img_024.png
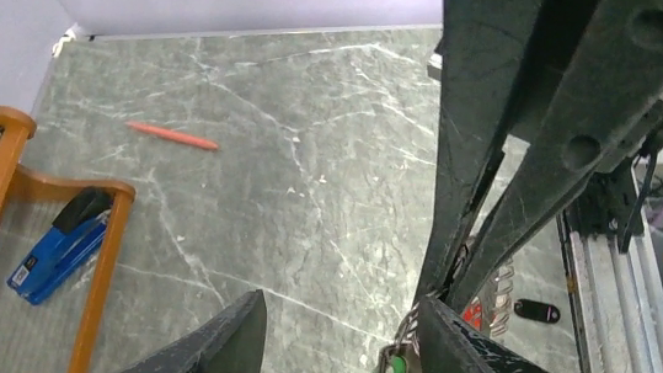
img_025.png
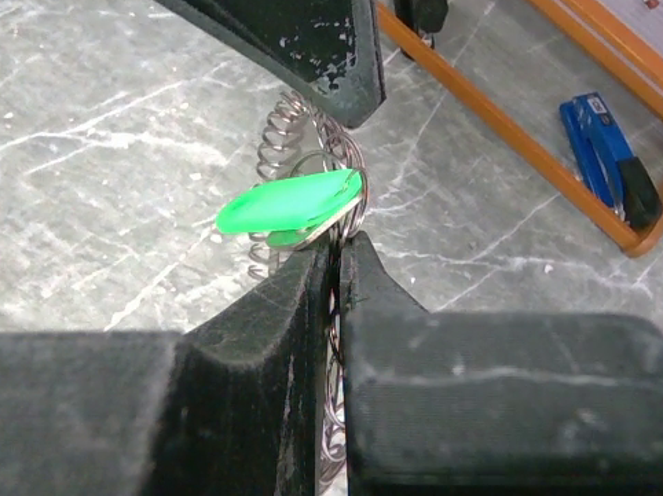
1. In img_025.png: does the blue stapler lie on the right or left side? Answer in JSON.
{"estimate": "right"}
